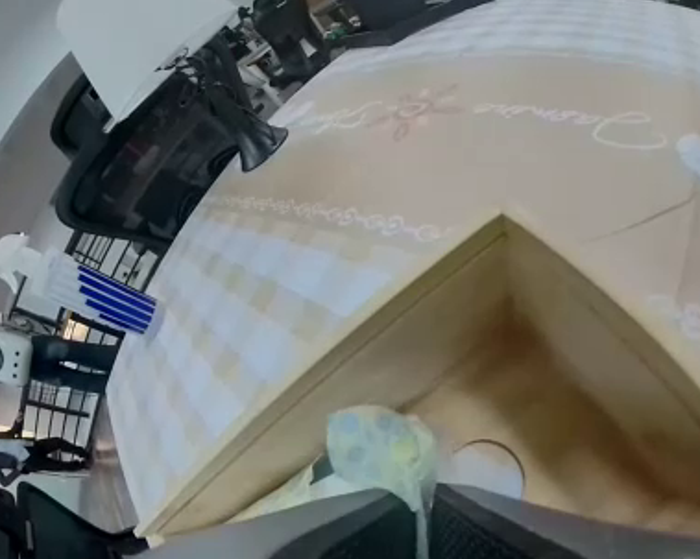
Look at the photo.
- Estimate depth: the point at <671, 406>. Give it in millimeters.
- 34 mm
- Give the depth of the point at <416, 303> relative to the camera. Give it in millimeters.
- 81 mm
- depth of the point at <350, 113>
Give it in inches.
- 15.0 in
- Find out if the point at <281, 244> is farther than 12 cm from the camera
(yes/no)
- yes
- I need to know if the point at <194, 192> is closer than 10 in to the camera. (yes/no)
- no
